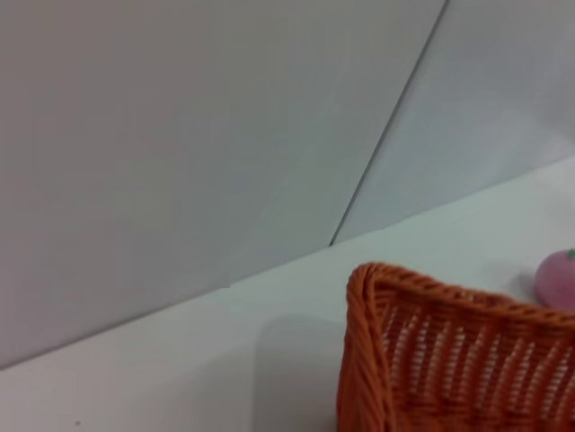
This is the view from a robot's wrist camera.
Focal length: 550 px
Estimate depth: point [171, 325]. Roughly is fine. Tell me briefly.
Close to 39 centimetres.

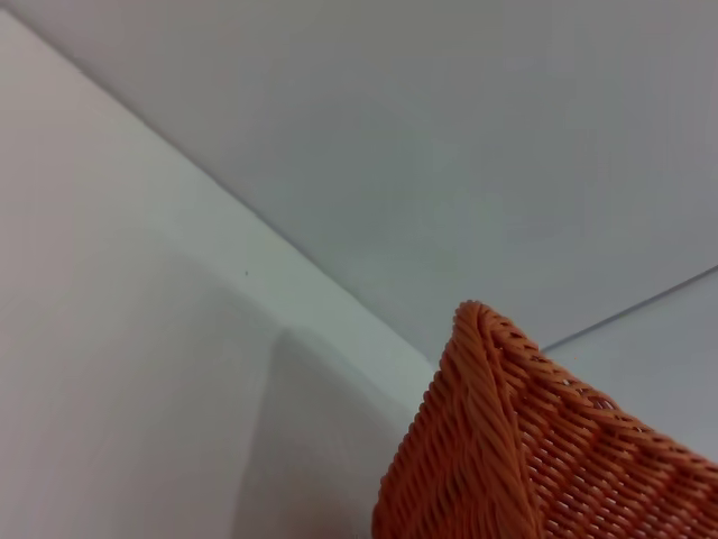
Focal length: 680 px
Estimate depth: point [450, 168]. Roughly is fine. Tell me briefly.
Close to 37 centimetres.

